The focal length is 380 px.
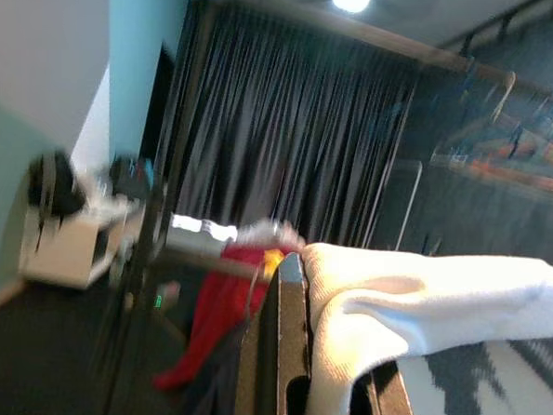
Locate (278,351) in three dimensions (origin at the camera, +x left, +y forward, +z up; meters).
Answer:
(0.000, 0.067, -0.026)

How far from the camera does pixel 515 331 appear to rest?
0.283 ft

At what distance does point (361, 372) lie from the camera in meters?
0.061

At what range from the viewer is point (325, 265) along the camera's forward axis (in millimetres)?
87

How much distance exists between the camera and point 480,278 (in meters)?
0.082

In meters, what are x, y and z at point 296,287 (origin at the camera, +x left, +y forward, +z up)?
(-0.004, 0.081, -0.017)

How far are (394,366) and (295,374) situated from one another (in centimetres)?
1.8

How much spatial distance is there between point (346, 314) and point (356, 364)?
0.037 feet

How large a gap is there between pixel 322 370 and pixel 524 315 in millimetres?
55

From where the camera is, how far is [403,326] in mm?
75

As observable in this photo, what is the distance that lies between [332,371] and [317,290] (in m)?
0.020

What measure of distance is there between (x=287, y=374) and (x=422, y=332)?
3.1 cm

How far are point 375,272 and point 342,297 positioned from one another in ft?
0.044

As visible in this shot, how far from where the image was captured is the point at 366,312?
0.239 ft

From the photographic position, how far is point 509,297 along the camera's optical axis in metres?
0.083

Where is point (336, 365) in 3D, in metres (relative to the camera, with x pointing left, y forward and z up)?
(-0.010, 0.062, -0.026)

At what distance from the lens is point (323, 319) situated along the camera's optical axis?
0.070 meters

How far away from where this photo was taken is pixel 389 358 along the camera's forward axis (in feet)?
0.207
